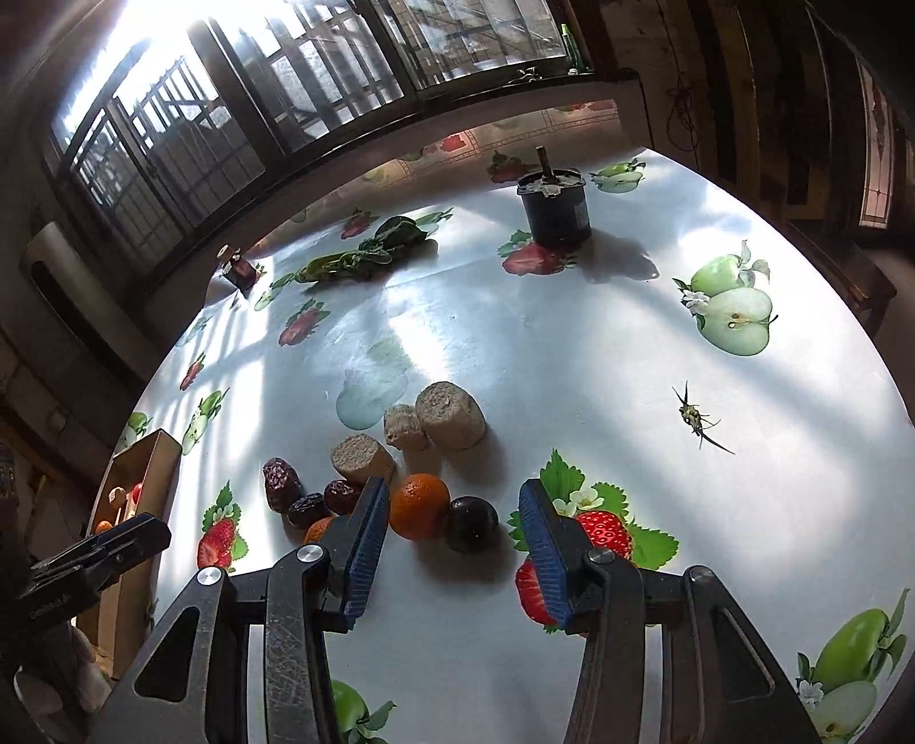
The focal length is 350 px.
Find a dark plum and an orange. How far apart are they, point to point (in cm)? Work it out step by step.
Dark plum: pixel (473, 523), depth ≈ 14.8 cm
Orange: pixel (418, 513), depth ≈ 15.3 cm
Gap across the image ≈ 2.5 cm
Depth gap = 15.3 - 14.8 = 0.5 cm
Straight-line distance = √(gap across the image² + depth gap²) = √(2.5² + 0.5²) = 2.5 cm
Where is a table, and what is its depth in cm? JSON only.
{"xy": [572, 356], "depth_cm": 20.9}
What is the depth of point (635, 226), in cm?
26.9
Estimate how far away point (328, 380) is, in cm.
28.5
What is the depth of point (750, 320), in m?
0.159
